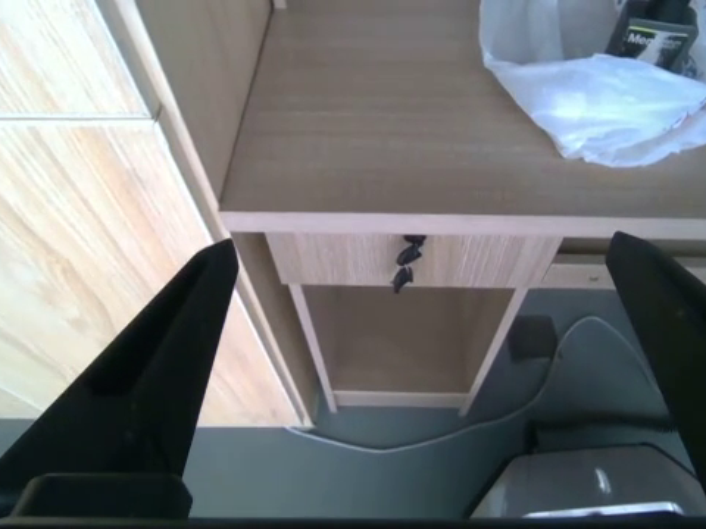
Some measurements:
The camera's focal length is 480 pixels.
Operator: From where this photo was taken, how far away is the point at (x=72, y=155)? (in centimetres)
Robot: 35.5
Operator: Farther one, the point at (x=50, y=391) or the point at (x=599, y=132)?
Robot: point at (x=50, y=391)
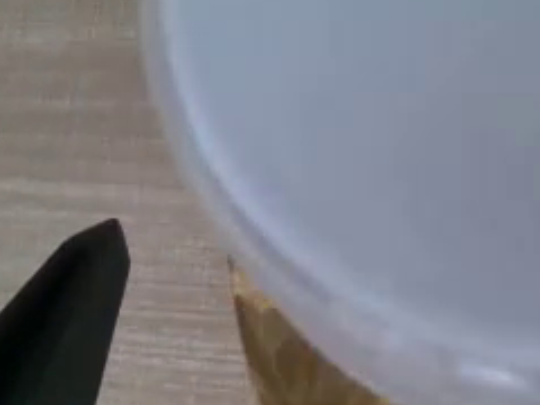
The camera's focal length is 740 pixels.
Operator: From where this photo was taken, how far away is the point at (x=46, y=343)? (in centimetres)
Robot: 9.4
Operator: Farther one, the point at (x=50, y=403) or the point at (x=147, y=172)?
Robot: point at (x=147, y=172)
